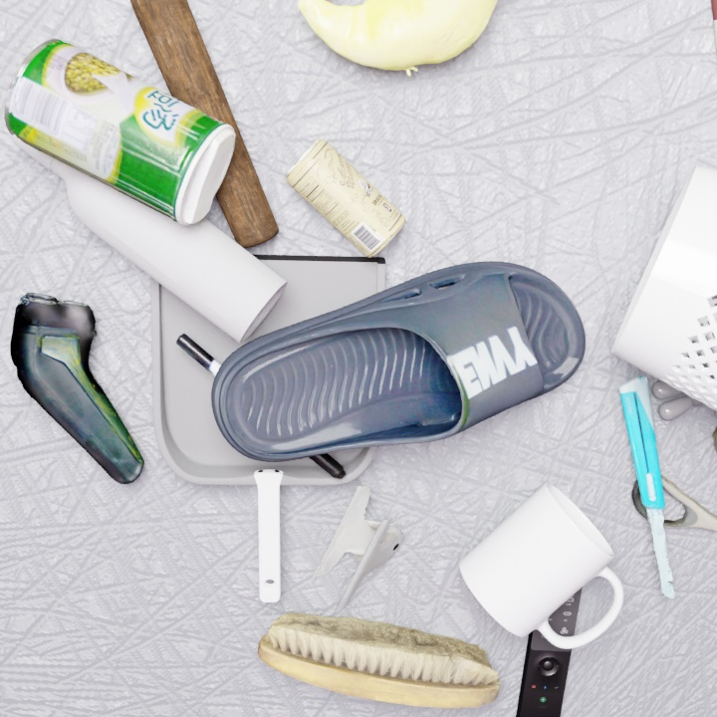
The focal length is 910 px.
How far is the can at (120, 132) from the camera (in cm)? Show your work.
Opposite edges: (17, 77), (223, 182)
Real size across the line of sight ≈ 14.0 cm
Size in the image = √((223 - 17)² + (182 - 77)²) = 231 px
Distance from the camera = focal length × real size / size in the image = 910 × 14.0 / 231 = 55.2 cm
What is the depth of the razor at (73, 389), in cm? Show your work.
Opposite edges: (54, 297), (118, 482)
Real size across the line of sight ≈ 13.8 cm
Size in the image = √((118 - 54)² + (482 - 297)²) = 196 px
Distance from the camera = focal length × real size / size in the image = 910 × 13.8 / 196 = 64.1 cm
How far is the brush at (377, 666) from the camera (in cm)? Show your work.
Opposite edges: (259, 642), (499, 685)
Real size across the line of sight ≈ 18.9 cm
Size in the image = √((499 - 259)² + (685 - 642)²) = 244 px
Distance from the camera = focal length × real size / size in the image = 910 × 18.9 / 244 = 70.5 cm
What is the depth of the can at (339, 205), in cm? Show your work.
Opposite edges: (301, 156), (390, 242)
Real size across the line of sight ≈ 8.4 cm
Size in the image = √((390 - 301)² + (242 - 156)²) = 124 px
Distance from the camera = focal length × real size / size in the image = 910 × 8.4 / 124 = 61.6 cm
